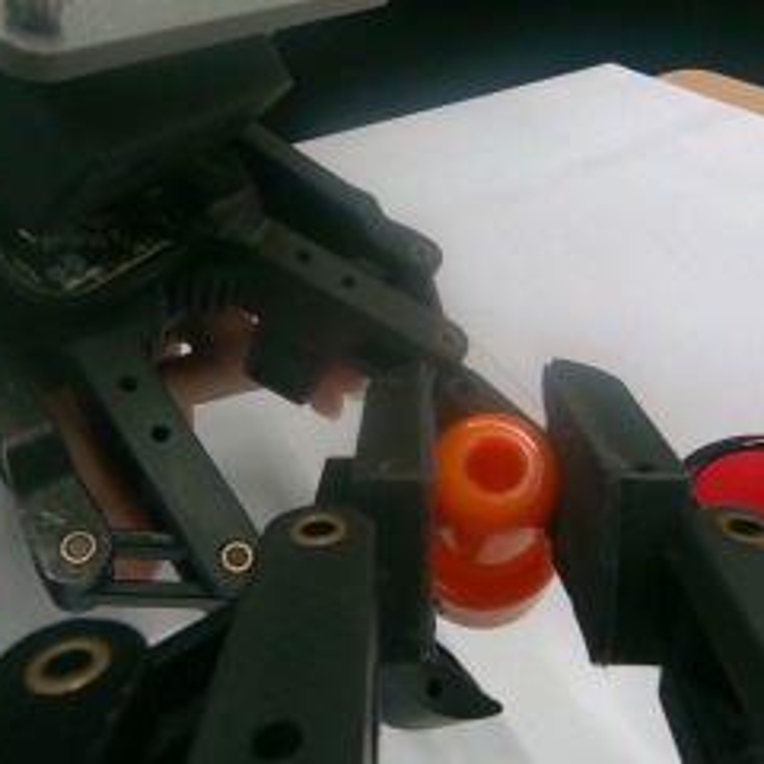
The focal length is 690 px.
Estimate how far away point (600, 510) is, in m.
0.077
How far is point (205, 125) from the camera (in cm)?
10.5
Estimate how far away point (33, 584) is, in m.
0.221
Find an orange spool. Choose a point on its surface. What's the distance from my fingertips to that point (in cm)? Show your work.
Where the fingertips would meet: pixel (483, 421), depth: about 11.2 cm
Orange spool: pixel (498, 482), depth: about 9.5 cm
Ahead = object depth - fingertip depth = 9.5 - 11.2 = -1.7 cm
Right of the fingertips: about 0.1 cm
Down from the fingertips: about 0.7 cm
Total distance = sqrt(ahead^2 + right^2 + down^2) = sqrt((-1.7)^2 + 0.1^2 + 0.7^2) = 1.8 cm
